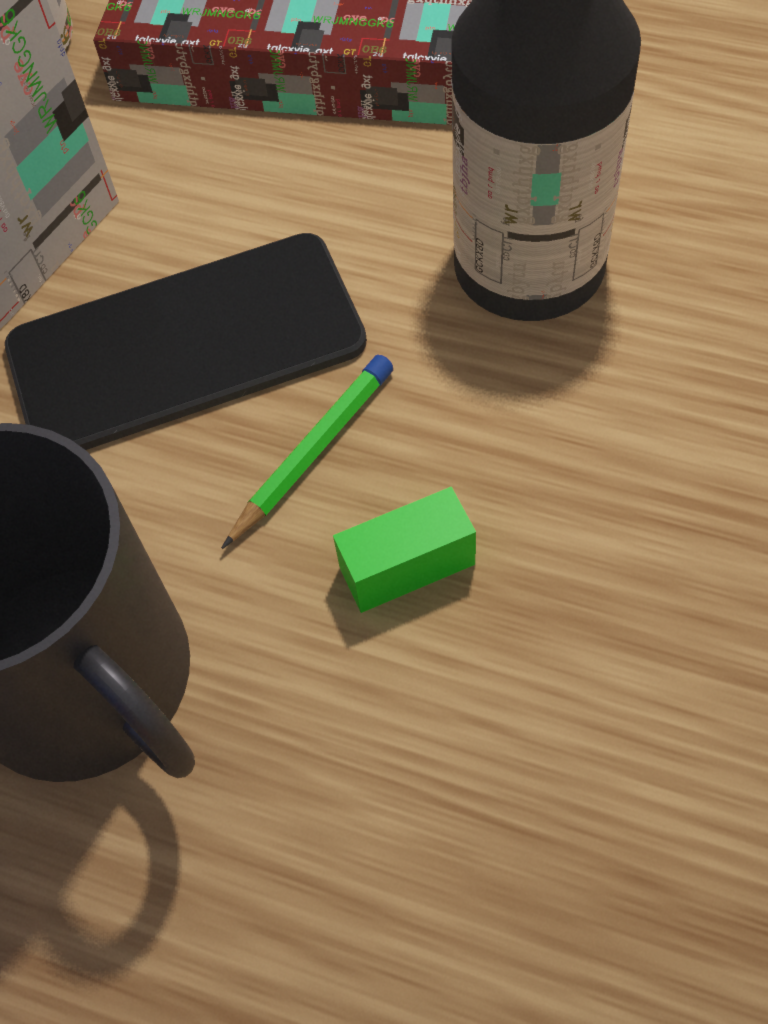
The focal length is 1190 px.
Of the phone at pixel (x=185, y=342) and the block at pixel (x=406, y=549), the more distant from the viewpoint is the phone.
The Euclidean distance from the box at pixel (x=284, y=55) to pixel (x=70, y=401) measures 19.7 centimeters.
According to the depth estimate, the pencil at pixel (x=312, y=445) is 49.0 centimeters from the camera.
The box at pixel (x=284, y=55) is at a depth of 56.3 centimeters.
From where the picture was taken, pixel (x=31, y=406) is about 50.9 centimeters away.
